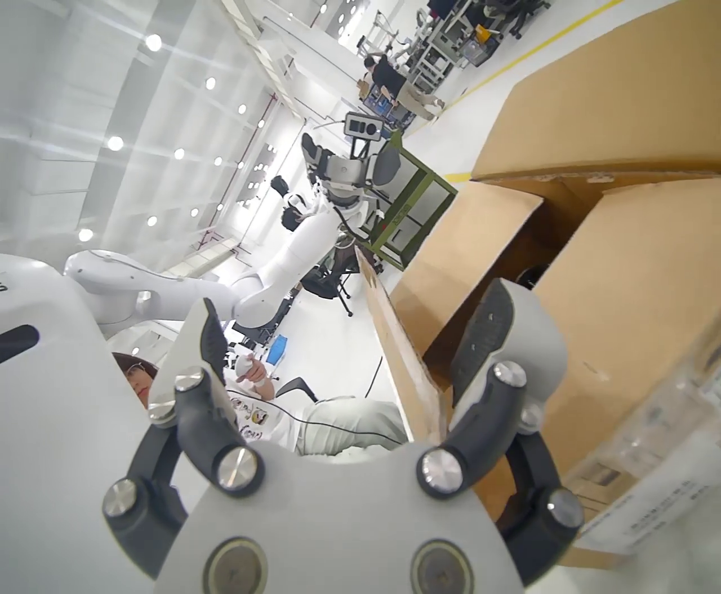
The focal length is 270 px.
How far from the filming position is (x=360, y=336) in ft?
7.95

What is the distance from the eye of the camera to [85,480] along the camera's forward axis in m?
0.23

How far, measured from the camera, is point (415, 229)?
2086mm

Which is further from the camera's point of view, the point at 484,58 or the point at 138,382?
the point at 484,58

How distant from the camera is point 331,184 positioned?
1.471ft

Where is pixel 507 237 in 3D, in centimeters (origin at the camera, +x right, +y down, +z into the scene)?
(16.4, -4.9, 27.5)

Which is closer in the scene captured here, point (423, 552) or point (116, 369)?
point (423, 552)

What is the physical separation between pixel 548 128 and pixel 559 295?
159mm

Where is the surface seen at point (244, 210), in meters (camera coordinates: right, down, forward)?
(-2.661, -1.819, 6.603)

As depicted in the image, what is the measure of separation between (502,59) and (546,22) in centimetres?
56.1

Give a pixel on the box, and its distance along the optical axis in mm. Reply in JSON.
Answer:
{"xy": [619, 314], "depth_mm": 135}

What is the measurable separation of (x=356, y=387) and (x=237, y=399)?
116.2 centimetres

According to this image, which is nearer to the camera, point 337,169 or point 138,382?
point 337,169

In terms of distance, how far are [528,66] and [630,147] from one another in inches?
115.86

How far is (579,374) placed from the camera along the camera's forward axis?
0.456 ft

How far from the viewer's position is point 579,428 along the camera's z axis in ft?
0.41

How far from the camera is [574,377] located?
141 millimetres

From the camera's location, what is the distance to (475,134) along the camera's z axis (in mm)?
2385
